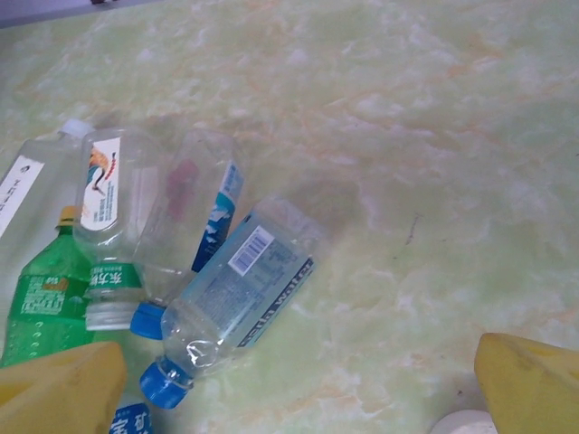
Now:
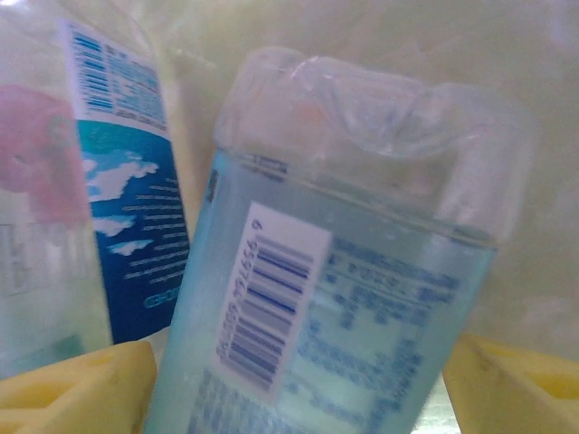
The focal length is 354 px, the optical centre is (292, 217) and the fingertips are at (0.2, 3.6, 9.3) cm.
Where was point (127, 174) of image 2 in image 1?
[222, 215]
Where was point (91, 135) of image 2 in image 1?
[220, 198]
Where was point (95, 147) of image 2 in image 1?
[218, 202]
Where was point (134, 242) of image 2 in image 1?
[214, 238]
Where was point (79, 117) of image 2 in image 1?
[219, 191]
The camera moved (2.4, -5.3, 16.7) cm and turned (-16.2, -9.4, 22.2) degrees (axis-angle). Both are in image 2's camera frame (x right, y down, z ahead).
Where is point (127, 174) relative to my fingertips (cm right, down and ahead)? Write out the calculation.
In image 1: (222, 215)
Lens distortion: small
Corrected for the turn = (222, 215) rotated by (16.2, 9.4, -22.2) degrees = (264, 132)
Shift in x = 264 - 127 = 137 px
Pixels from centre = 264 - 292 = -28 px
Depth = (focal length × move right - pixels from centre × move ahead) / shift = (354 × 2.4 - (-28) × 16.7) / 137 = (849.6 - (-467.6)) / 137 = 1317.2 / 137 = 9.6 cm
Right of the camera = (x - centre x) × depth / focal length = (127 - 292) × 9.6 / 354 = -4.5 cm
Down from the camera = (y - centre y) × depth / focal length = (174 - 217) × 9.6 / 354 = -1.2 cm
Offset = (right, down, depth) - fingertips = (-4.5, -1.2, 9.6) - (0.2, 3.6, 9.3) = (-4.7, -4.8, 0.3) cm
Between the fingers? no
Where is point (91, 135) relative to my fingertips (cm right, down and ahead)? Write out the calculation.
In image 1: (220, 198)
Lens distortion: small
Corrected for the turn = (220, 198) rotated by (16.2, 9.4, -22.2) degrees = (255, 116)
Shift in x = 255 - 91 = 164 px
Pixels from centre = 255 - 292 = -37 px
Depth = (focal length × move right - pixels from centre × move ahead) / shift = (354 × 2.4 - (-37) × 16.7) / 164 = (849.6 - (-617.9)) / 164 = 1467.5 / 164 = 8.9 cm
Right of the camera = (x - centre x) × depth / focal length = (91 - 292) × 8.9 / 354 = -5.1 cm
Down from the camera = (y - centre y) × depth / focal length = (135 - 217) × 8.9 / 354 = -2.1 cm
Offset = (right, down, depth) - fingertips = (-5.1, -2.1, 8.9) - (0.2, 3.6, 9.3) = (-5.3, -5.7, -0.4) cm
Between the fingers? no
